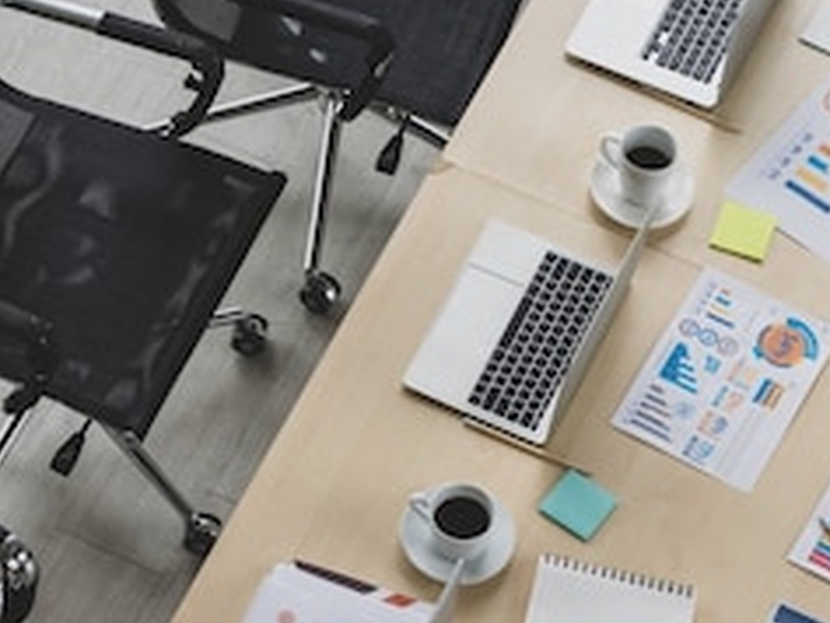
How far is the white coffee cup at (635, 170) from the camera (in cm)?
423.0
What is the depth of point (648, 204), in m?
4.26
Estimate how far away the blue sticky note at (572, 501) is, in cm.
397.7
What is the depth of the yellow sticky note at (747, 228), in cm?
423.4
